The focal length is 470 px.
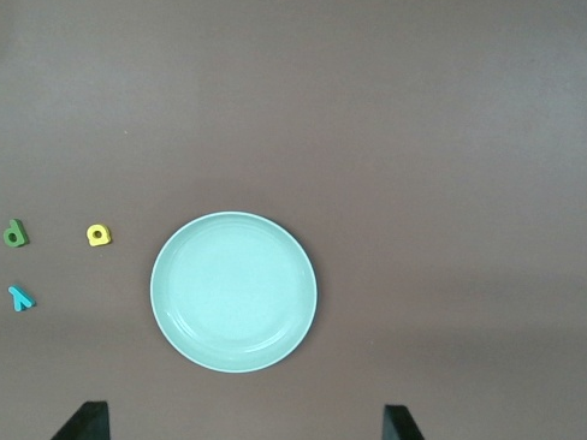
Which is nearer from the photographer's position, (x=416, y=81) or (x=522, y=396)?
(x=416, y=81)

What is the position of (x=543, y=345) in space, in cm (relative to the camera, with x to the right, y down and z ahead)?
(31.1, 15.7, 57.7)

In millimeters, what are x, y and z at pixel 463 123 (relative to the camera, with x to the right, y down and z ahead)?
(195, -111, 546)

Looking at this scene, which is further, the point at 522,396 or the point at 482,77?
the point at 522,396

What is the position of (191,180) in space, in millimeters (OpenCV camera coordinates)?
(-122, -46, 557)

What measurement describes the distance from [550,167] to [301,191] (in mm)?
291

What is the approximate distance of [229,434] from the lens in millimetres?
597

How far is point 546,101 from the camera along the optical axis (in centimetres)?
54.2

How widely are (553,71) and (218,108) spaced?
1.255 ft

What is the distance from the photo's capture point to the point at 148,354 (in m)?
0.584

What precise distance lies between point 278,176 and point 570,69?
0.350 meters

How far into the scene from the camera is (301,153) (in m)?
0.551

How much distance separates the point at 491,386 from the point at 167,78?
0.547 m

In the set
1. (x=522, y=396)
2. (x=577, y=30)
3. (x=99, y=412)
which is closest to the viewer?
(x=99, y=412)

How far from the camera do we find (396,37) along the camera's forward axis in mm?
535

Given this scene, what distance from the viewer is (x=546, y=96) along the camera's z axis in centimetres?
54.1

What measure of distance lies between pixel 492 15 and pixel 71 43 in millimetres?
477

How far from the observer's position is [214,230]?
553 millimetres

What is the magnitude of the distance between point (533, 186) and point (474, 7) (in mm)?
214

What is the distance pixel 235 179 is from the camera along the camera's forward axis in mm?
556

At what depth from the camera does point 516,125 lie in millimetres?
546

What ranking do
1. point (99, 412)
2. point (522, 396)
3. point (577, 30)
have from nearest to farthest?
point (99, 412), point (577, 30), point (522, 396)
